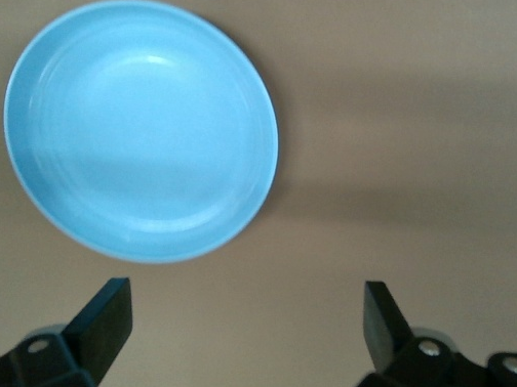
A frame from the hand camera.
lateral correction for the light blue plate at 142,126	left
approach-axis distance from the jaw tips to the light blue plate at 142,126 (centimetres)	15
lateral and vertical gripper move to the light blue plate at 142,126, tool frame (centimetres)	9 to the left and 6 up
